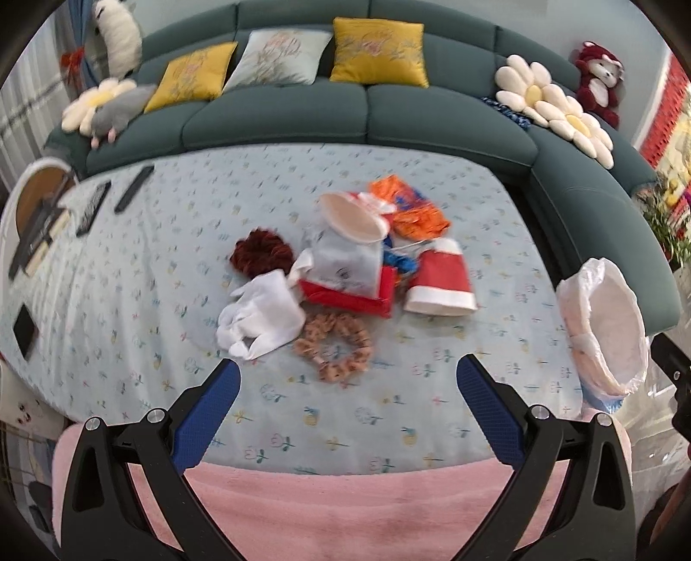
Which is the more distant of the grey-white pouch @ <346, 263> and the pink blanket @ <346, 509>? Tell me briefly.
It would be the grey-white pouch.
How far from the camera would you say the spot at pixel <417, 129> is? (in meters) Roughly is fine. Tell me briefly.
Around 0.77 m.
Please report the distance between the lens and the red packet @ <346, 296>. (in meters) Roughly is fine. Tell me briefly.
It's roughly 0.26 m from the lens.
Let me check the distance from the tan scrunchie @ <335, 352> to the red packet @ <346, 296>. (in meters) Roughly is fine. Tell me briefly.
roughly 0.06 m
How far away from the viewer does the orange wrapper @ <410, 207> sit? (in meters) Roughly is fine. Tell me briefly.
Around 0.39 m.
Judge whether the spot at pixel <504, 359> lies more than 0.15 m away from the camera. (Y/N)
Y.
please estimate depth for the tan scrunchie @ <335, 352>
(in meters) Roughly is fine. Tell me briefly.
That's 0.27 m.
